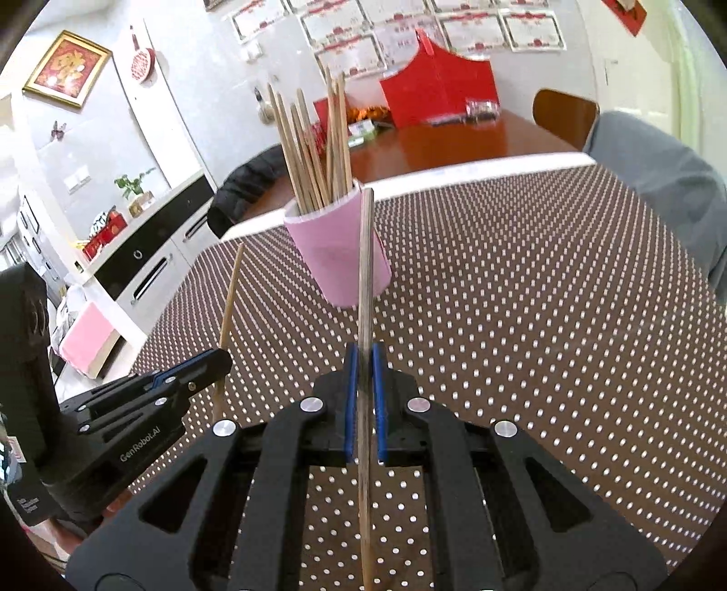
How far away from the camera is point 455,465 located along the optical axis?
0.172 ft

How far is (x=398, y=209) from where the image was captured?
410 mm

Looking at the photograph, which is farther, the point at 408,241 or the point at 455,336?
the point at 408,241

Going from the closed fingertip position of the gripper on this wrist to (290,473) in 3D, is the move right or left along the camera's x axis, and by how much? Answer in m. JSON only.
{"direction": "left", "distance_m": 0.018}

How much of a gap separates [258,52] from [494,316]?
1379 millimetres

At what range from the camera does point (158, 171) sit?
1.29m

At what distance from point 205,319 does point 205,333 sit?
0.107 feet

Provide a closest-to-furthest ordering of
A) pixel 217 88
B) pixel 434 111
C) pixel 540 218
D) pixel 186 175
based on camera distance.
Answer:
pixel 540 218 < pixel 434 111 < pixel 217 88 < pixel 186 175

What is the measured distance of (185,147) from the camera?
121.7 cm

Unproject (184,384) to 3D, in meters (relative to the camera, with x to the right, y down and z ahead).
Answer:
(-0.097, 0.056, 0.121)

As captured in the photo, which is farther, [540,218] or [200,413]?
[540,218]

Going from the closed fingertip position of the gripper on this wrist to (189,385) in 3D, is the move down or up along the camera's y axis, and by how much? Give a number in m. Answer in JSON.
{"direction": "down", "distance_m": 0.021}

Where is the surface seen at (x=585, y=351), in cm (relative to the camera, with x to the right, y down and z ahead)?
(16.8, 5.4, 16.0)

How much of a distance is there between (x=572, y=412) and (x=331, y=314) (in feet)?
0.78

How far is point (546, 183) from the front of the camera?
340 mm

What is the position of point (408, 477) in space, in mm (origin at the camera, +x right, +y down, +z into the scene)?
(28, 127, 147)

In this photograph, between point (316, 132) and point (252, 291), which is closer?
point (252, 291)

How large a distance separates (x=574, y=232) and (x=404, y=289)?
20.7 cm

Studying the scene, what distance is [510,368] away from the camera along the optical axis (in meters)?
0.18

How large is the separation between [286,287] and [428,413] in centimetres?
30.5

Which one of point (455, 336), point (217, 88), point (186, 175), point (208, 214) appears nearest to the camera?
point (455, 336)

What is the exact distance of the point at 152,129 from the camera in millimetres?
1122

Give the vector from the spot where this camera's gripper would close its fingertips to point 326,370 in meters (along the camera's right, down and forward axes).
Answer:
(-0.035, 0.042, 0.107)

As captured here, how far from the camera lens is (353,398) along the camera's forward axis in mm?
82

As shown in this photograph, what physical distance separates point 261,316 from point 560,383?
1.038 feet

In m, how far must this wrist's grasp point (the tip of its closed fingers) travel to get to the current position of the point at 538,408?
0.13

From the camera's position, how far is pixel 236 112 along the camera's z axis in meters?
1.10
